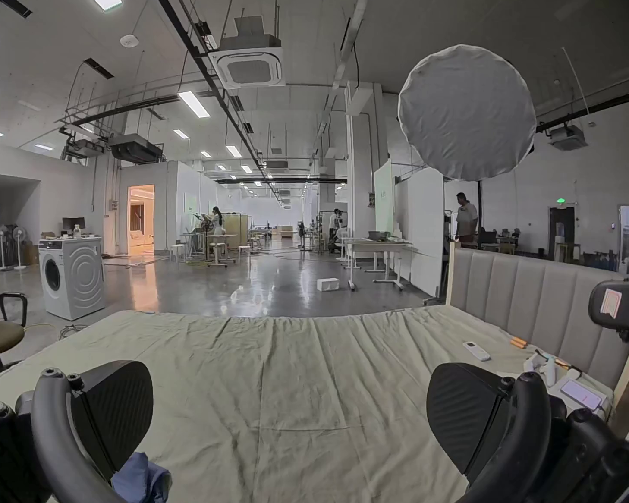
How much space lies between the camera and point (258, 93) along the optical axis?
6.328 m

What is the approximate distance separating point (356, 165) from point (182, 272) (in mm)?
4965

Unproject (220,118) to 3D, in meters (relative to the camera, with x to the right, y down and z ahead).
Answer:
(-2.842, -4.140, 6.505)

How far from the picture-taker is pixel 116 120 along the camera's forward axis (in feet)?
16.855

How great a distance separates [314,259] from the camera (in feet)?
21.918

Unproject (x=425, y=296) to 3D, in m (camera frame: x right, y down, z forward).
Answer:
(1.586, 0.637, 3.263)

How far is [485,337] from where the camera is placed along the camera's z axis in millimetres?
881

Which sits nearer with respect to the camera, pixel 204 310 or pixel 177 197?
pixel 204 310

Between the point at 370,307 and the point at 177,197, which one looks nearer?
the point at 370,307

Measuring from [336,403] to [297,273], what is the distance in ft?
14.241

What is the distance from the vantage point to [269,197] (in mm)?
7999

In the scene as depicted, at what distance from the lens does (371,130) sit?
6120mm

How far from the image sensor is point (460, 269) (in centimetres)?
127.0

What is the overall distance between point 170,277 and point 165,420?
4.479 m

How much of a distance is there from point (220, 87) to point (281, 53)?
2310 millimetres

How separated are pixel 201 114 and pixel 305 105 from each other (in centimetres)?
385.6

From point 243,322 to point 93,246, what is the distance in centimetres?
220.2

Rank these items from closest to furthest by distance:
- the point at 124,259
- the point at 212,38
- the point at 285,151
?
the point at 212,38 < the point at 124,259 < the point at 285,151

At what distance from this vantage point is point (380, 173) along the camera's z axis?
4.646m

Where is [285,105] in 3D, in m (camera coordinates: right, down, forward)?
(-0.841, -4.705, 6.948)

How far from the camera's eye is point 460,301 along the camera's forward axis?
1.243 m

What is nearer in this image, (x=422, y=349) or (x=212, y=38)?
(x=422, y=349)

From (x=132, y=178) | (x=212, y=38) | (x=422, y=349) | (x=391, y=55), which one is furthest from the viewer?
(x=132, y=178)
